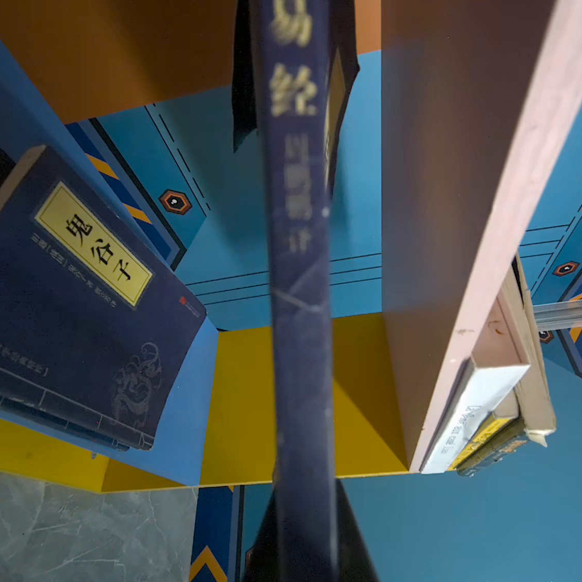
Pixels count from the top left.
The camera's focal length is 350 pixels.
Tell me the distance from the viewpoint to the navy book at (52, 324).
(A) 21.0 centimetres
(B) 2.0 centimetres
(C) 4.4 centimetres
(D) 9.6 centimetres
A
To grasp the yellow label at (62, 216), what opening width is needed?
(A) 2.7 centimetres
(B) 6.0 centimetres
A
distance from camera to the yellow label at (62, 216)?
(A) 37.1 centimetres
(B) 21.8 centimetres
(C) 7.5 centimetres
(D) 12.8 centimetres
B
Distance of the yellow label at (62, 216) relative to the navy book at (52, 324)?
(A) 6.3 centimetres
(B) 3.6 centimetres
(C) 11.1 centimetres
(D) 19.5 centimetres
A
